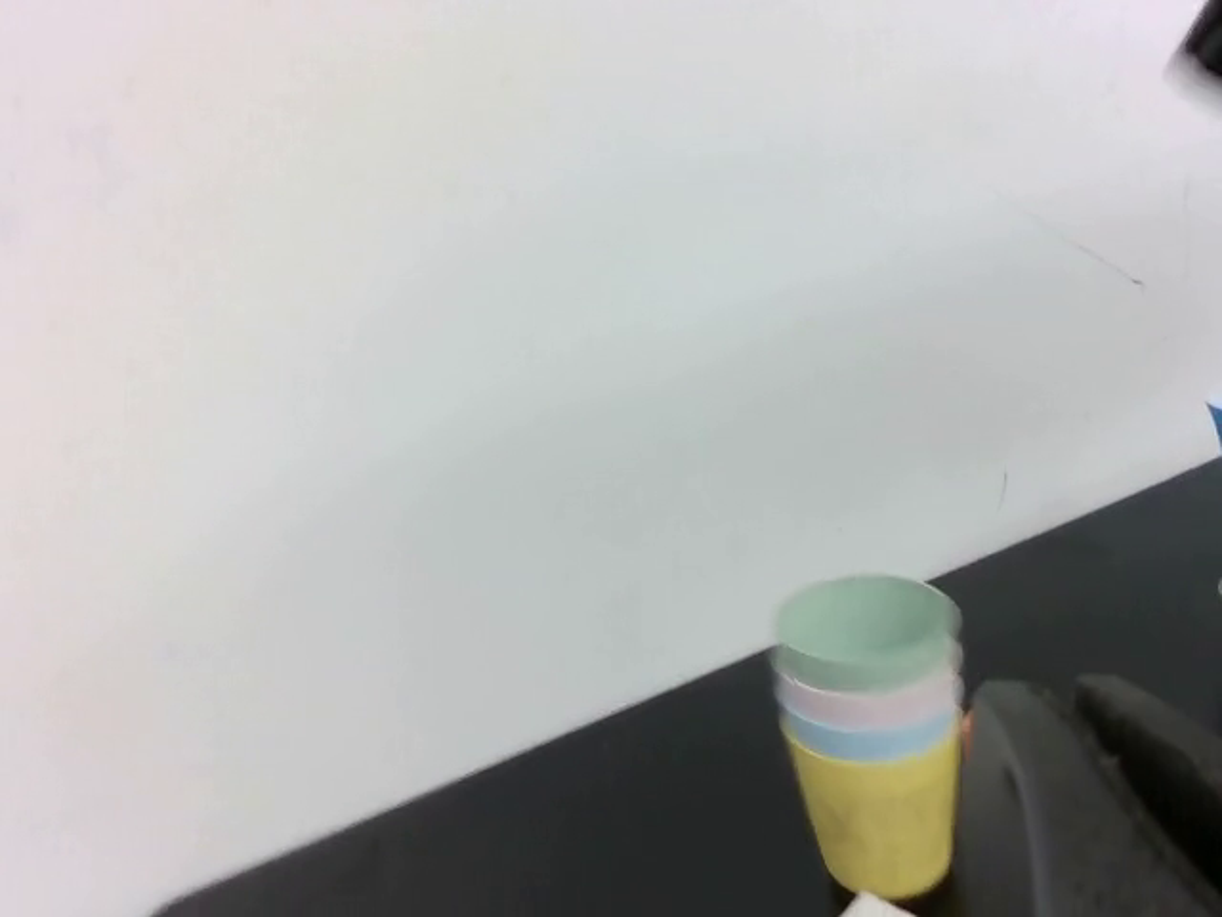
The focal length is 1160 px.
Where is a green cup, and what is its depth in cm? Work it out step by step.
Position in the image: (863, 635)
Opposite edges: (778, 634), (955, 634)
Span in pixels = 955 - 778 = 177 px
Actual span ~ 7.7 cm
Distance = focal length * actual span / span in pixels = 1160 * 7.7 / 177 = 50.5 cm
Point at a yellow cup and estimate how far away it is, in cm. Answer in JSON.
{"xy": [884, 812], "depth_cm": 50.8}
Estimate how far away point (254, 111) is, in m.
0.538
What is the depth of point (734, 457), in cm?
69.6
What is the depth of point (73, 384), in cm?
55.3
